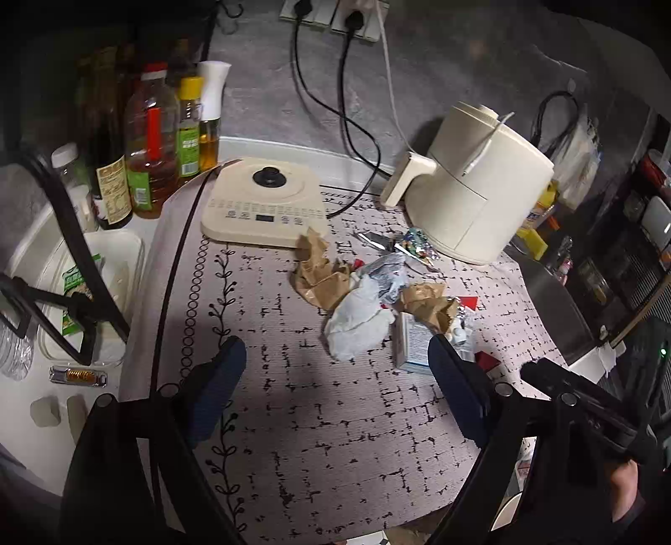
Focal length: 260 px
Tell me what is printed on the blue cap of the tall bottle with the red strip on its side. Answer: Its cap is red, not blue.
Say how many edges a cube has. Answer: A cube has twelve edges.
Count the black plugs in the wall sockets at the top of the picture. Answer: There are two black plugs.
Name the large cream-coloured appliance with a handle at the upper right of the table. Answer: An air fryer
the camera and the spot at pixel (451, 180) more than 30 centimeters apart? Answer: yep
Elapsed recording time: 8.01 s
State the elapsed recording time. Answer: 8.01 s
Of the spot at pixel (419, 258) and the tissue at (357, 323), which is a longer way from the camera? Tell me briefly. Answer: That would be the spot at pixel (419, 258).
